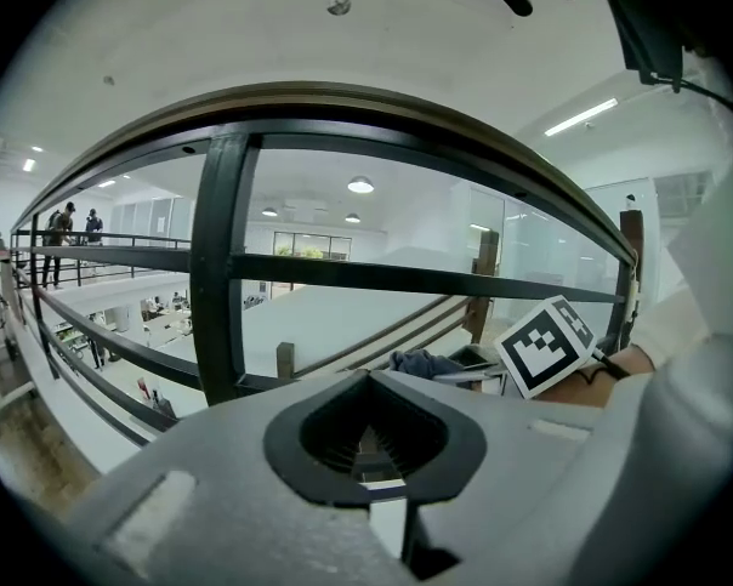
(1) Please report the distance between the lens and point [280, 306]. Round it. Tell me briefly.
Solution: The depth of point [280, 306] is 5 feet.
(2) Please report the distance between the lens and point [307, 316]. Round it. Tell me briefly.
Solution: The depth of point [307, 316] is 6 feet.
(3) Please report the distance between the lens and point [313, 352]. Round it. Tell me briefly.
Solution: The depth of point [313, 352] is 6 feet.
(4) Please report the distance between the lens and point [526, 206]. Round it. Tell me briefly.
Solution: The depth of point [526, 206] is 9 feet.
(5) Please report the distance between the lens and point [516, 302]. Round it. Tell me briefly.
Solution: The depth of point [516, 302] is 10 feet.
